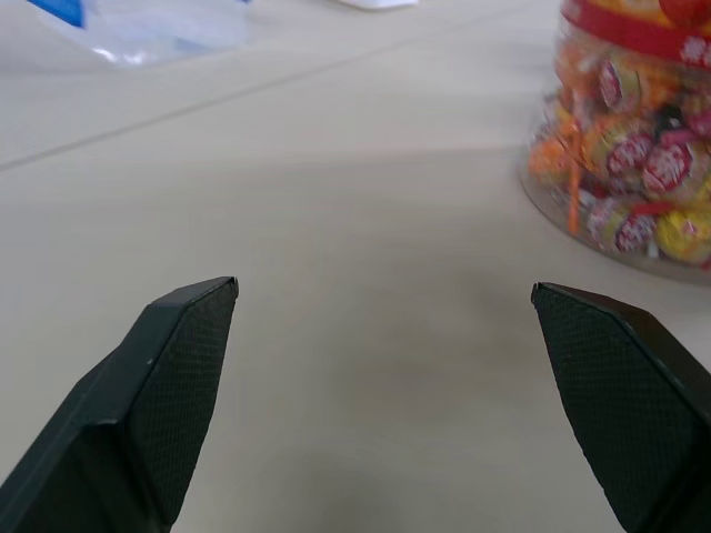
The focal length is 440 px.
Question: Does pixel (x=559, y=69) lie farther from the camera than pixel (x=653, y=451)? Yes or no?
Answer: yes

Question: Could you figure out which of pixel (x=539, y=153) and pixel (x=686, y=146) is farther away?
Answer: pixel (x=539, y=153)

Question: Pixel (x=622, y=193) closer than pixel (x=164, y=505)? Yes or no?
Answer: no

